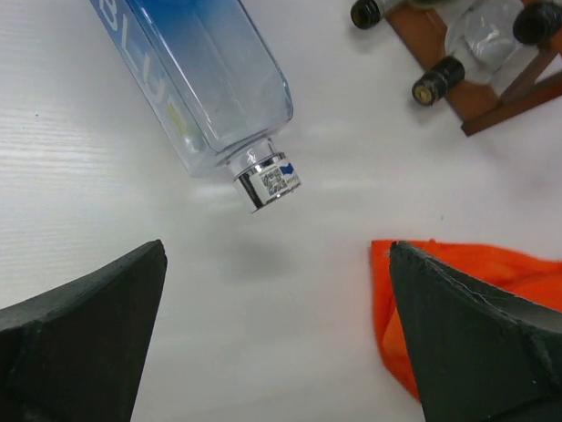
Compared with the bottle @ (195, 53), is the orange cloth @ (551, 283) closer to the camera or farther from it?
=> farther
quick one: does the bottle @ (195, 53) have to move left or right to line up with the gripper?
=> right
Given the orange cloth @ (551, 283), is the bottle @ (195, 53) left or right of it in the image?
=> left
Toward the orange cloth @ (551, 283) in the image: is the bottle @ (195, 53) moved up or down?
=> down
